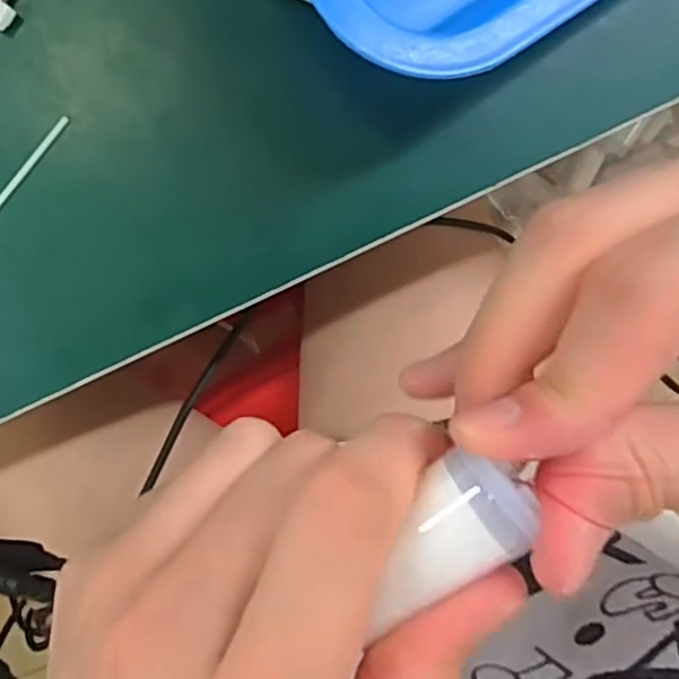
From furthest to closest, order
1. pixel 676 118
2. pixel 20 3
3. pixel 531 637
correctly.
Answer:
pixel 676 118 > pixel 531 637 > pixel 20 3

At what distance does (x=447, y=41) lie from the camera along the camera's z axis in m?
0.185

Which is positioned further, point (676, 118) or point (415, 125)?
point (676, 118)

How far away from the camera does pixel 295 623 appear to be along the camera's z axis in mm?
120

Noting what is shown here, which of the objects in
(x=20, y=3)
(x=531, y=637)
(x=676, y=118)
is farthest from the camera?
(x=676, y=118)

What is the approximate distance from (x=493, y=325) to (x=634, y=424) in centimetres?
2.8

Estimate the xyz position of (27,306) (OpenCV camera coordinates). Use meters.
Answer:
(-0.113, -0.012, 0.237)

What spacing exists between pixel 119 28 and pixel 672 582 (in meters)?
0.272

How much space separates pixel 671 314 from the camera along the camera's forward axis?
0.125 meters

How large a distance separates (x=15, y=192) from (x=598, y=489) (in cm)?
19.7

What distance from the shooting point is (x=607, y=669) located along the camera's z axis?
250 millimetres

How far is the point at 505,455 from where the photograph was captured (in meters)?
0.130

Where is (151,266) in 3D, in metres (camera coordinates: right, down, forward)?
(-0.068, -0.027, 0.242)

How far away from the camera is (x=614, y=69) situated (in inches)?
9.39

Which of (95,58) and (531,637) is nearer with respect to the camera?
(95,58)

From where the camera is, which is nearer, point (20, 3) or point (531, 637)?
point (20, 3)

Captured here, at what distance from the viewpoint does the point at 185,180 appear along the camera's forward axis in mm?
240

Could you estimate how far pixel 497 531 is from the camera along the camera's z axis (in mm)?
131

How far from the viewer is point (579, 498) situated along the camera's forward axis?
13.1 cm

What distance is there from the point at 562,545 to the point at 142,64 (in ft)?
0.633

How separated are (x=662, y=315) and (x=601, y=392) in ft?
0.052

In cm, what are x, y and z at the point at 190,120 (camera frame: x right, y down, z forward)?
(-5.4, -7.9, 23.6)

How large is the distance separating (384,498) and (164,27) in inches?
7.16
